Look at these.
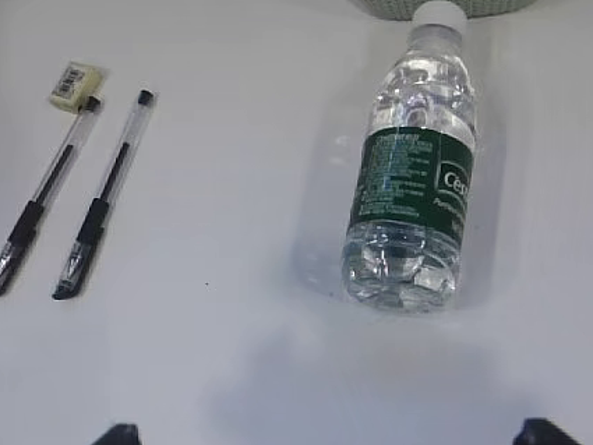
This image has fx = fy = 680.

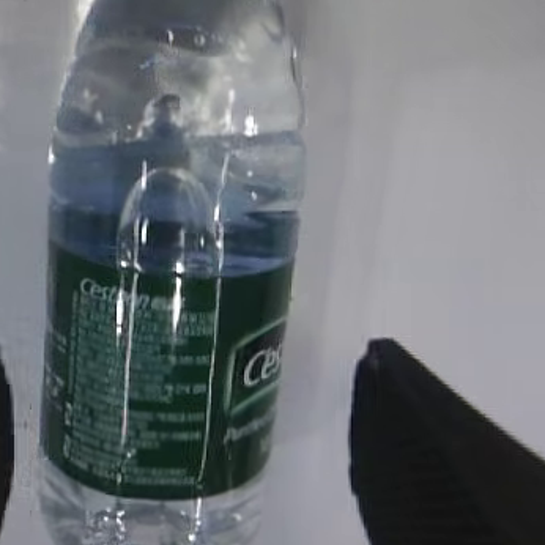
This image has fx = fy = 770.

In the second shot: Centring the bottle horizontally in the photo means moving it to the right.
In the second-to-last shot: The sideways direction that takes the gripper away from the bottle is left.
